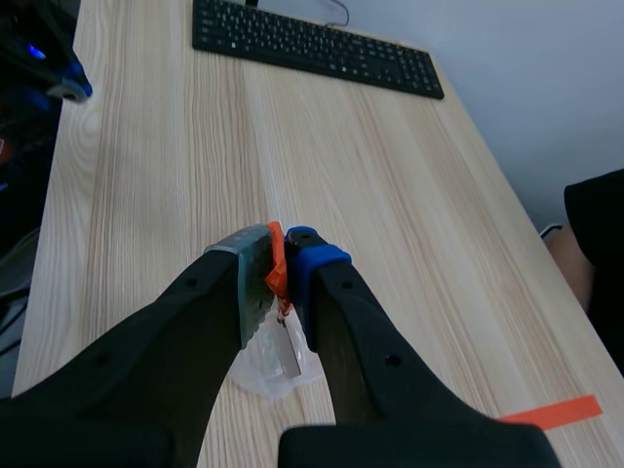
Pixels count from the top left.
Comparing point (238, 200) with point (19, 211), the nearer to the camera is point (238, 200).
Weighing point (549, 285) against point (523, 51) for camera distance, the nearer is point (549, 285).
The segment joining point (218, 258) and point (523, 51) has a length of 30.5 inches.
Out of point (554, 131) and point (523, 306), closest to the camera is point (523, 306).
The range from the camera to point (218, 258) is 3.9 inches.
